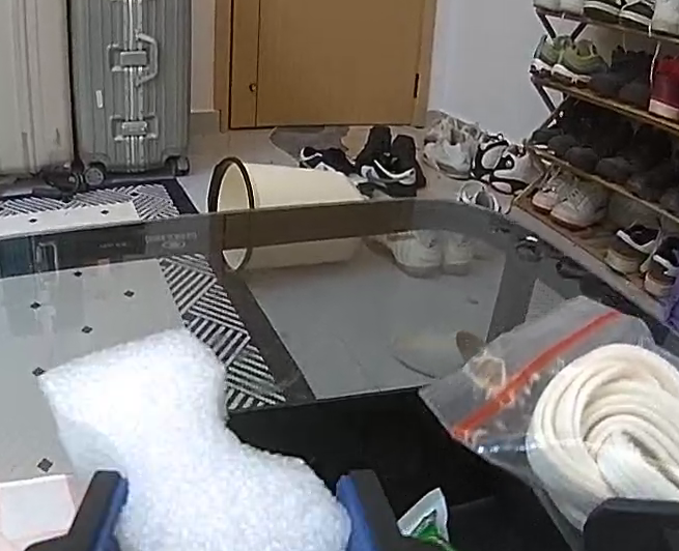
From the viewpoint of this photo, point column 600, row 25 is 155 centimeters away.
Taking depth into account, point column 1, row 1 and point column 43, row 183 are 56 centimeters apart.
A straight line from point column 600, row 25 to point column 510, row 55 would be 69 centimeters long.
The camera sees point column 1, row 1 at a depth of 144 centimeters.
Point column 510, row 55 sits 222 centimeters from the camera.
